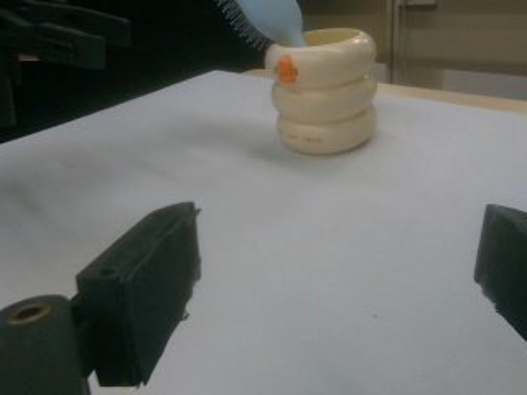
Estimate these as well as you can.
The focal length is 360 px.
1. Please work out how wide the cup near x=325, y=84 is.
That'd be about 9.6 cm.
